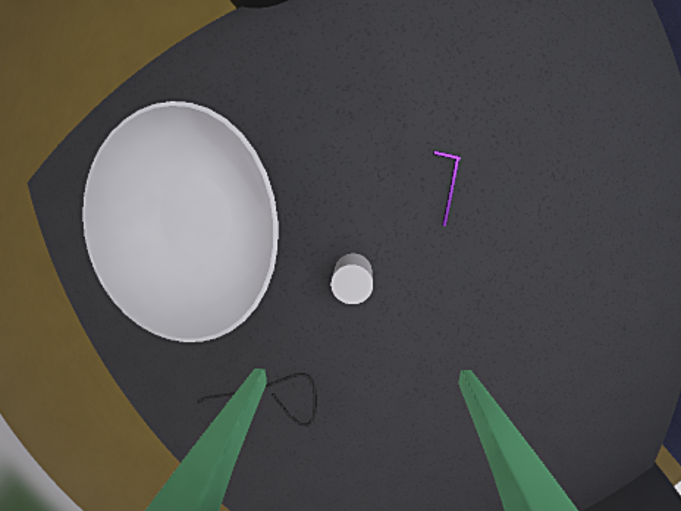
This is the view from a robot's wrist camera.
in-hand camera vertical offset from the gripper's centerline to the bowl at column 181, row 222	47 mm up
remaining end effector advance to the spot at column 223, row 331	83 mm
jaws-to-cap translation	7 mm to the left, 7 mm up, 105 mm forward
